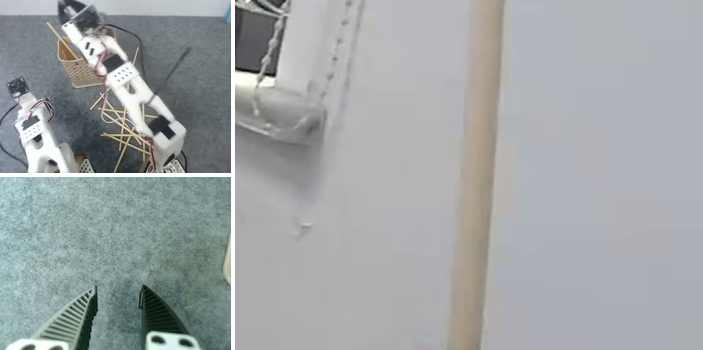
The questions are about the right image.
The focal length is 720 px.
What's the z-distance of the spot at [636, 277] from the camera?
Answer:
14.4 in
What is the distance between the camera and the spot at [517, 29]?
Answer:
16.3 in
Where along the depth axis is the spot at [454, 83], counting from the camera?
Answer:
17.3 in
